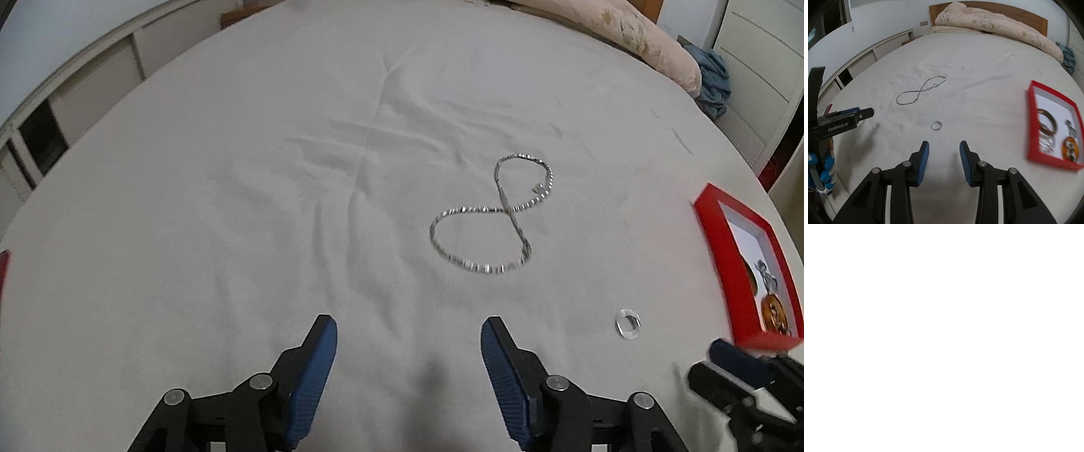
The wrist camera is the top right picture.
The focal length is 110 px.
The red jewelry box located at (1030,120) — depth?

16.8 cm

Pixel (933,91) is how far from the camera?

25.9 cm

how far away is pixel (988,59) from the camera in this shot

36.2 cm

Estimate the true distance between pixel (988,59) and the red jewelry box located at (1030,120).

30.9 cm

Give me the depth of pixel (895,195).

4.5 cm

